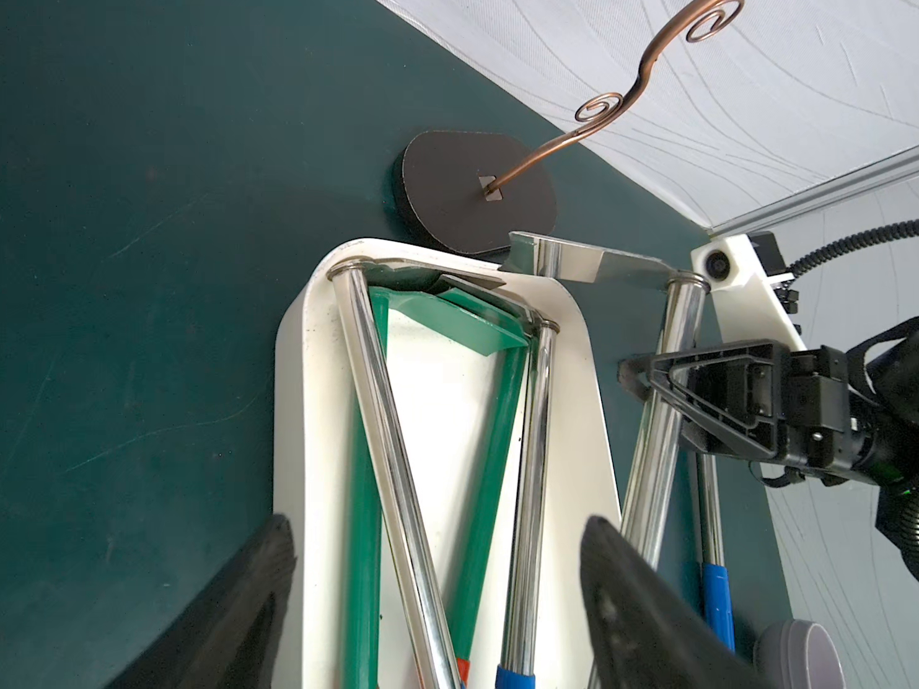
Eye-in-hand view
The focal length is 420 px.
Question: Compared with the jaws, is the small blue-handled steel hoe at (655, 461) on the left or the right?
Answer: Right

Question: remaining TCP advance to the small blue-handled steel hoe at (655, 461), in cm? Round it.
Answer: 11 centimetres

